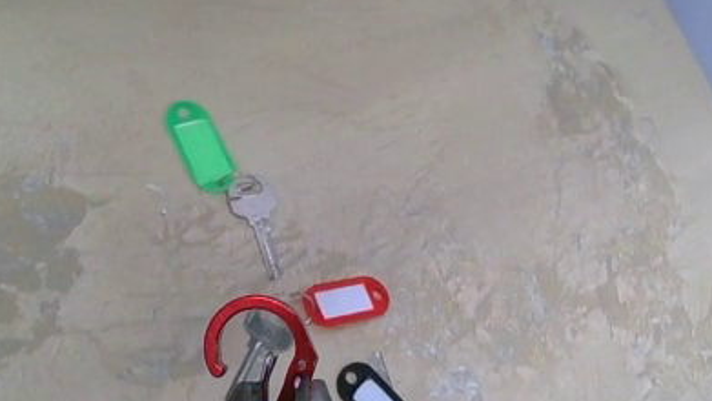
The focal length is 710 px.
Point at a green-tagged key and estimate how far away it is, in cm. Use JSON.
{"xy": [197, 139], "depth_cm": 33.8}
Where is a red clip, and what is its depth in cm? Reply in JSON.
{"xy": [303, 363], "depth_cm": 14.6}
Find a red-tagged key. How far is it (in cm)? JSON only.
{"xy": [352, 299], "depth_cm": 34.8}
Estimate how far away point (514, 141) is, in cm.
43.5
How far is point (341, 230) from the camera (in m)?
0.362
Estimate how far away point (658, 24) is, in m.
0.542
